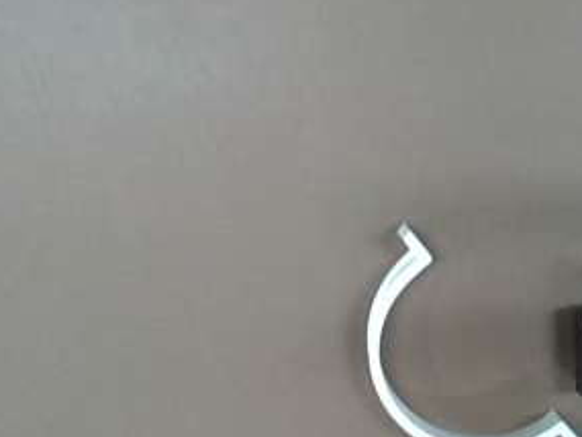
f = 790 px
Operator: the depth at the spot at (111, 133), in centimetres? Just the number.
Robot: 55
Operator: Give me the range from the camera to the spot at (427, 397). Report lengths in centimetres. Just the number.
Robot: 56
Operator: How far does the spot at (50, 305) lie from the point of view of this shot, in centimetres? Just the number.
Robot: 57
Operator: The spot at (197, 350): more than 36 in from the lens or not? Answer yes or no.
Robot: No
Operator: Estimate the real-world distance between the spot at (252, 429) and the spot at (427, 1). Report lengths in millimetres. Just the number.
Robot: 325
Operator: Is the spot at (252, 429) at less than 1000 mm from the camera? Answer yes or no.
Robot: Yes
